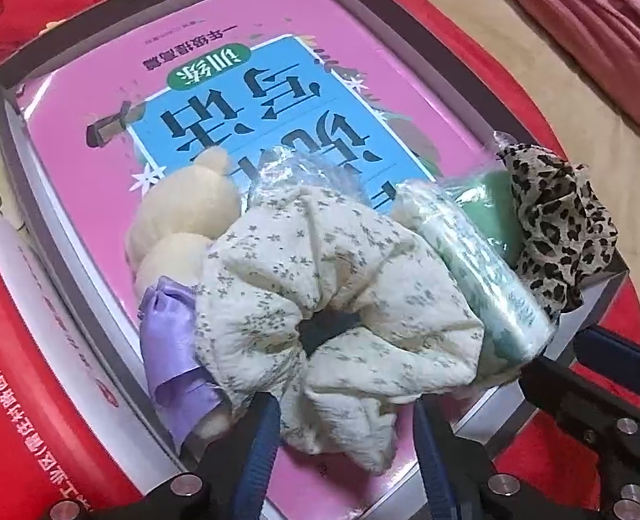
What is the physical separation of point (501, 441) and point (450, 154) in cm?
15.4

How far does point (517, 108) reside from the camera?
0.238 meters

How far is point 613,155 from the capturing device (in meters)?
0.277

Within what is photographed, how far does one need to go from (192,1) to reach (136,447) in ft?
0.830

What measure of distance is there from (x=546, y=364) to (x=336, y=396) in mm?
74

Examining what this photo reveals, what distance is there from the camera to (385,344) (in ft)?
0.423

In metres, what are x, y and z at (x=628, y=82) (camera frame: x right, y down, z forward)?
(0.267, -0.166, 0.276)

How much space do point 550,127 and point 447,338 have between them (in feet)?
0.645

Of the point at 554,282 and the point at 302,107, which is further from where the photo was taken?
the point at 302,107

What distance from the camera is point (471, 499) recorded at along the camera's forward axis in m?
0.070

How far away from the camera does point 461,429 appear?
0.173m

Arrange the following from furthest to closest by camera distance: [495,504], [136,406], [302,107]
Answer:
[302,107] → [136,406] → [495,504]

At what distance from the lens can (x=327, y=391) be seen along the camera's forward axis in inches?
4.94

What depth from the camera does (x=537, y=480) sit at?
169 mm

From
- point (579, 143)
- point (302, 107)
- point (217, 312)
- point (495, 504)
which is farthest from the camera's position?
point (579, 143)

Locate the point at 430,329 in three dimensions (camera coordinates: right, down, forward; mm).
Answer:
(34, 21, 126)

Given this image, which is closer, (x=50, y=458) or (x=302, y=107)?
(x=50, y=458)

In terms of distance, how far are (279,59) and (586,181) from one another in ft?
0.584

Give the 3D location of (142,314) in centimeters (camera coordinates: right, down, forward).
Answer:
(-5.6, 1.6, 12.5)

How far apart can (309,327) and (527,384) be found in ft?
0.268

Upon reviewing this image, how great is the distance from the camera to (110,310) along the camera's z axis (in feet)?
0.548

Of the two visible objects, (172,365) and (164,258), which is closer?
(172,365)

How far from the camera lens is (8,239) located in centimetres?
11.0
